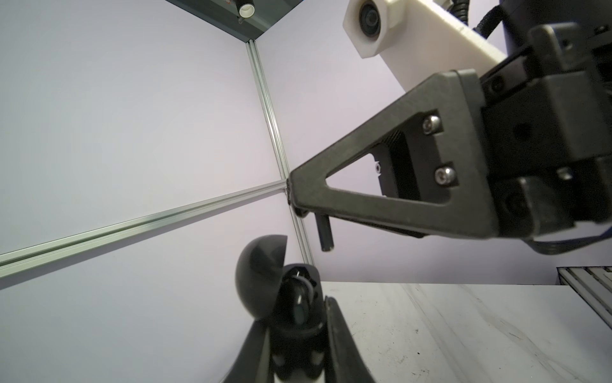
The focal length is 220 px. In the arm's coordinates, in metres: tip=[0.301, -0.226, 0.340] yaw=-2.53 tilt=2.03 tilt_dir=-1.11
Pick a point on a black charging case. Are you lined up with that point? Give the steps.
Black charging case: at (261, 275)
Going straight down, the gripper lands at: (301, 310)
Error right in the picture ≈ -0.009 m
Error up in the picture ≈ -0.013 m (measured in the arm's xy plane; from this camera angle, the point appears above the landing spot)
Picture right, in the arm's axes = (cos(yaw), sin(yaw)) = (cos(-2.53), sin(-2.53)) = (-0.819, -0.574)
Picture up, in the arm's axes = (-sin(yaw), cos(yaw)) = (0.574, -0.819)
Move = error right * picture right + error up * picture up = -0.009 * (-0.819, -0.574) + (-0.013) * (0.574, -0.819) = (0.000, 0.016) m
New position = tip + move = (0.301, -0.226) + (0.000, 0.016) = (0.301, -0.210) m
Distance to move = sqrt(0.000^2 + 0.016^2) = 0.016 m
Lined up (within 0.02 m)? 0.016 < 0.02, so yes
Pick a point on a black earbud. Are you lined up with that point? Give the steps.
Black earbud: at (325, 231)
Going straight down, the gripper lands at: (301, 310)
Error right in the picture ≈ 0.020 m
Error up in the picture ≈ 0.002 m
Picture right, in the arm's axes = (cos(yaw), sin(yaw)) = (cos(-2.53), sin(-2.53)) = (-0.819, -0.574)
Picture up, in the arm's axes = (-sin(yaw), cos(yaw)) = (0.574, -0.819)
Move = error right * picture right + error up * picture up = 0.020 * (-0.819, -0.574) + 0.002 * (0.574, -0.819) = (-0.015, -0.013) m
New position = tip + move = (0.301, -0.226) + (-0.015, -0.013) = (0.286, -0.239) m
Distance to move = sqrt((-0.015)^2 + (-0.013)^2) = 0.01985 m
Lined up (within 0.02 m)? 0.01985 < 0.02, so yes
